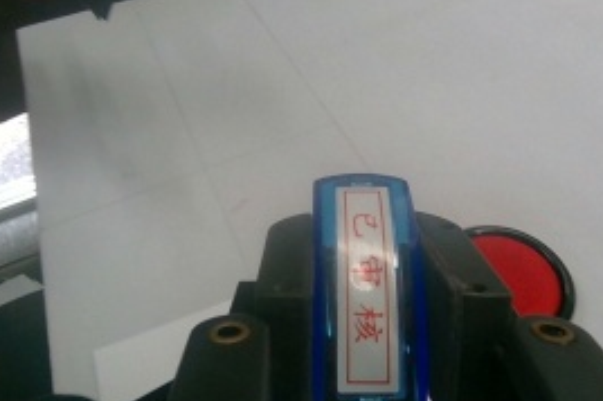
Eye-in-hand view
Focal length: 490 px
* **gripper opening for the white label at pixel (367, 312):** 0.010 metres.
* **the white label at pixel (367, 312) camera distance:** 0.086 metres.
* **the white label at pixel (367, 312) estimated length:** 0.039 metres.
